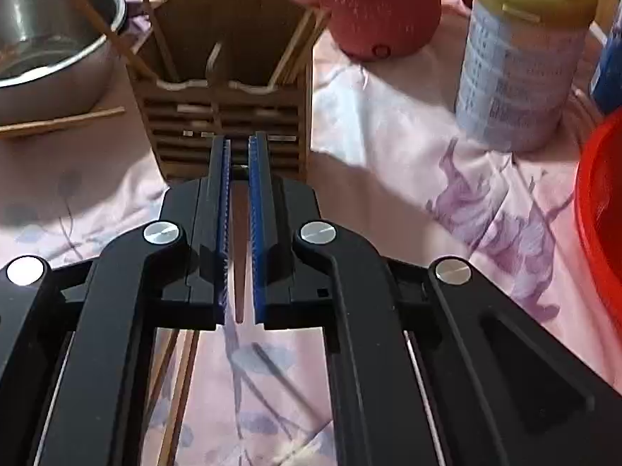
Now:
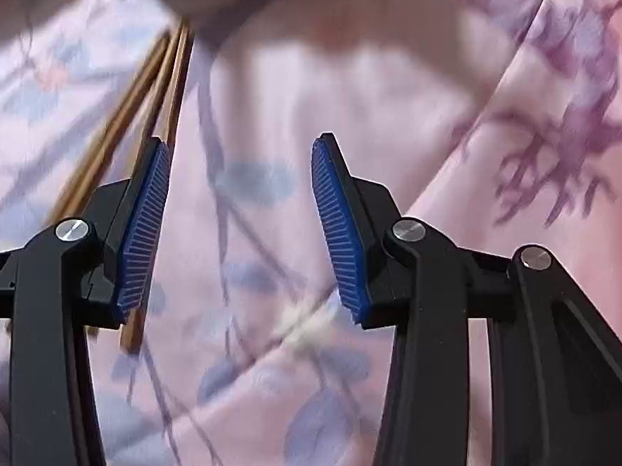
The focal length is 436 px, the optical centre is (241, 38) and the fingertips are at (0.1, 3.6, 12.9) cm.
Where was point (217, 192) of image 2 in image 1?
[233, 365]
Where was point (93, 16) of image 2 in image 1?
[127, 213]
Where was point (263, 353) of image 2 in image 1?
out of view
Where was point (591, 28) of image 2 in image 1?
[535, 232]
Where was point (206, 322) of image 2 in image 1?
[224, 452]
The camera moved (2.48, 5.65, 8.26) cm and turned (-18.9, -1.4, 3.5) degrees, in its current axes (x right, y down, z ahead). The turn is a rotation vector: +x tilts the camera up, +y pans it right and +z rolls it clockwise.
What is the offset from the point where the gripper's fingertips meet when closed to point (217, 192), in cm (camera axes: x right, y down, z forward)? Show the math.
In image 1: (233, 365)
Lens distortion: too large to triangulate
Depth ≈ 21.8 cm
Right of the camera ≈ -1.3 cm
Down from the camera ≈ 8.1 cm
From the fingertips = (right, down, depth) - fingertips = (-1.3, 8.1, 21.8) - (0.1, 3.6, 12.9) = (-1.4, 4.5, 8.9) cm
If I closed now, would that point be between the fingertips? no
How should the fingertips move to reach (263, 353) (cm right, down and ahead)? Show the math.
In image 1: out of view, so can't triangulate
Depth ≈ 15.9 cm
Right of the camera ≈ 1.0 cm
Down from the camera ≈ 14.3 cm
From the fingertips = (right, down, depth) - fingertips = (1.0, 14.3, 15.9) - (0.1, 3.6, 12.9) = (0.9, 10.7, 3.0) cm
If I closed now, would that point be between the fingertips? no
